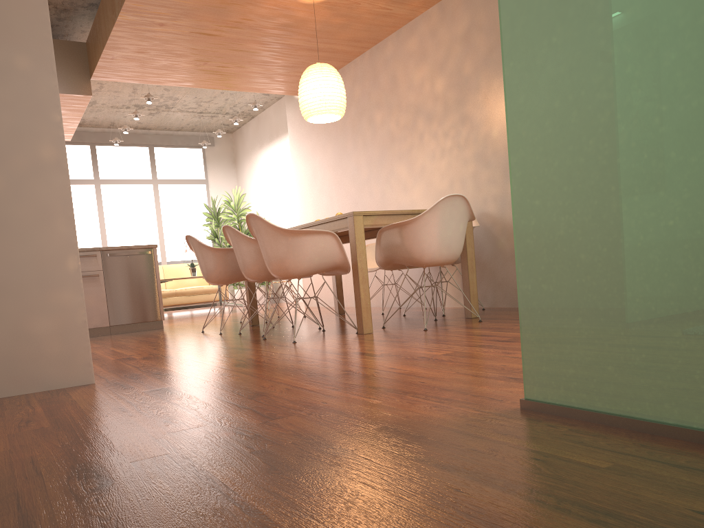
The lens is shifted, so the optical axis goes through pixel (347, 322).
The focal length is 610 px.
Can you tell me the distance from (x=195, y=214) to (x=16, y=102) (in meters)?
9.29

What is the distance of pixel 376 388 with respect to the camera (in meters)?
2.13

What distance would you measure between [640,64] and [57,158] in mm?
2458

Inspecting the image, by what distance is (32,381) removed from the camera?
2740 millimetres

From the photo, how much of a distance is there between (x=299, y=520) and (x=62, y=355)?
2.16m

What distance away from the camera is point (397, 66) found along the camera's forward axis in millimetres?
6164

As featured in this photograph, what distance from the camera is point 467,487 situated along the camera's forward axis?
1117mm

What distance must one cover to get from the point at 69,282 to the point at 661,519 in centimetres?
263

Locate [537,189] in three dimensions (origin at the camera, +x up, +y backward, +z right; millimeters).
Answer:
(338, -1536, 482)

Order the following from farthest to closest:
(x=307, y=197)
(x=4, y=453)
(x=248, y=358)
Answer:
(x=307, y=197) > (x=248, y=358) > (x=4, y=453)

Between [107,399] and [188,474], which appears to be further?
[107,399]

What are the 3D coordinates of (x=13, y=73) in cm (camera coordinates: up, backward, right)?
(110, -267, -147)

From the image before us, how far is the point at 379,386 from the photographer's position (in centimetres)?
216

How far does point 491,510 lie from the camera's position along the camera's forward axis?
100cm

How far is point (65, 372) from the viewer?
2.81m

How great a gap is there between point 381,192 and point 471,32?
191 centimetres

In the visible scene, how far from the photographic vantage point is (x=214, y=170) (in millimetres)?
11952

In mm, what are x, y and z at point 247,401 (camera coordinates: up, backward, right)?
(-273, -2099, -345)

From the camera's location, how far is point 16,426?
79.9 inches

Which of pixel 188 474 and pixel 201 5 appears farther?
pixel 201 5

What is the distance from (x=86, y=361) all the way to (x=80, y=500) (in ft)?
5.81

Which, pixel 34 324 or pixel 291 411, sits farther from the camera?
pixel 34 324

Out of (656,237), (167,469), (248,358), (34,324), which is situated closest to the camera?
(656,237)
